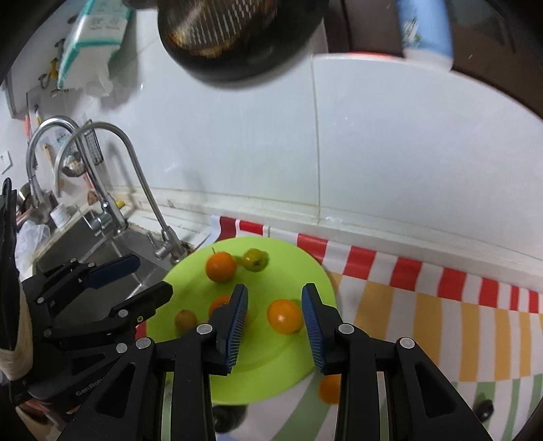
Report the depth difference of point (164, 160) with respect to point (308, 180). (in centimeters) Leave out the unit. -> 9.4
